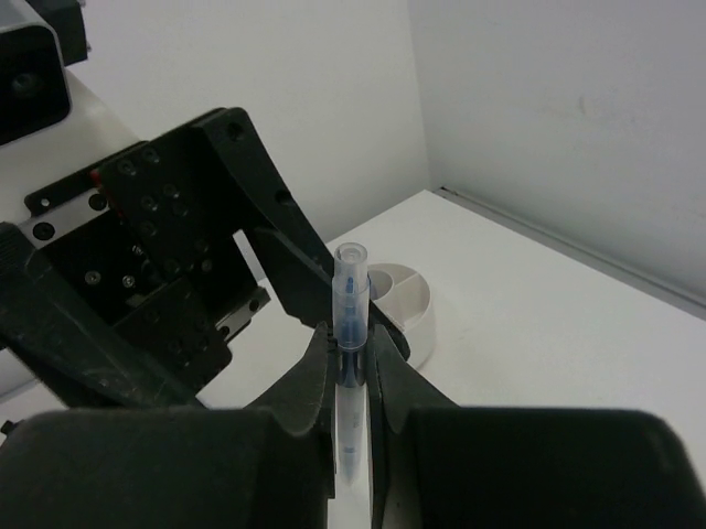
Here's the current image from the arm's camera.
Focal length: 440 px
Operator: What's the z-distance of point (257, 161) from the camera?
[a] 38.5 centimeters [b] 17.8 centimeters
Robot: b
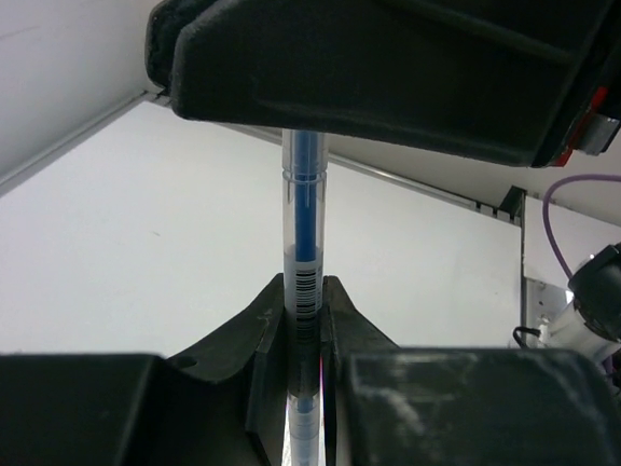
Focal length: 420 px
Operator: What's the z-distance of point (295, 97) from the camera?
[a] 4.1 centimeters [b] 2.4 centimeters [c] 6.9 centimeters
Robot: c
